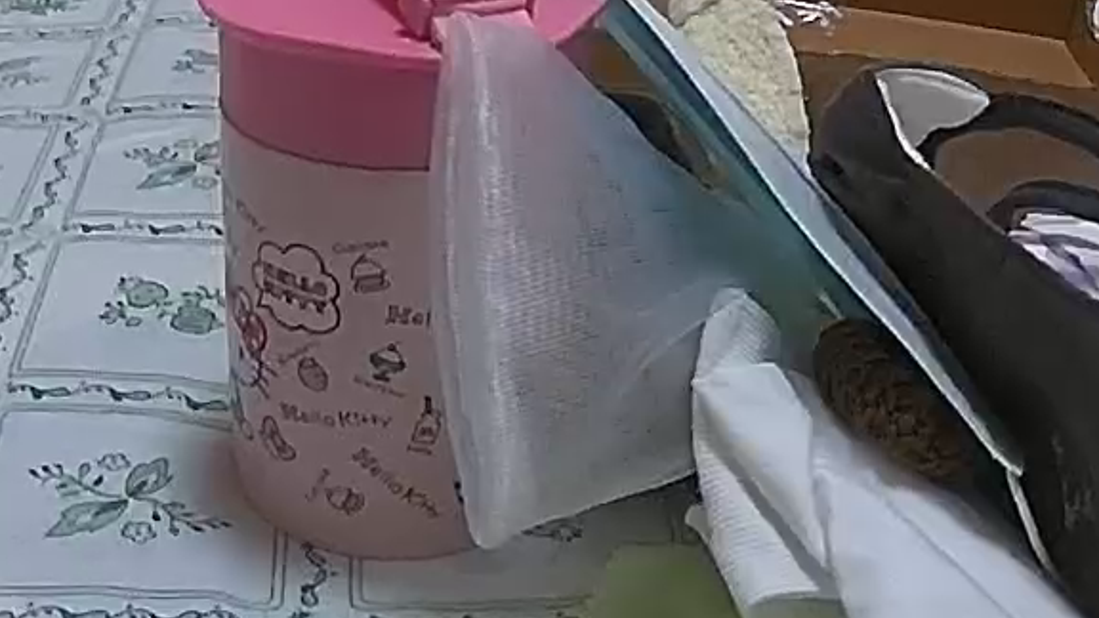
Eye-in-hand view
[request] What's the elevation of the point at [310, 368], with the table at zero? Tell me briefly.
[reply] It's 4.6 centimetres up.
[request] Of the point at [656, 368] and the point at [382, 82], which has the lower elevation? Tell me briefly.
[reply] It's the point at [656, 368].
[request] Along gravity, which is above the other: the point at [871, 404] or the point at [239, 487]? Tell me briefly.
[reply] It's the point at [871, 404].
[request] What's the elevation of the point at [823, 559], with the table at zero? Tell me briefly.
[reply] Its height is 5.6 centimetres.
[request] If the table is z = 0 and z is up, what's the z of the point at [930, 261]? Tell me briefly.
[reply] Its height is 9.2 centimetres.
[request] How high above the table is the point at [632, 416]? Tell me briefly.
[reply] It's 6.6 centimetres up.
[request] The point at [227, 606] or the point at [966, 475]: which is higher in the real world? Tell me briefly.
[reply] It's the point at [966, 475].
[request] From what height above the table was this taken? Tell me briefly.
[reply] The camera is at 24.2 centimetres.
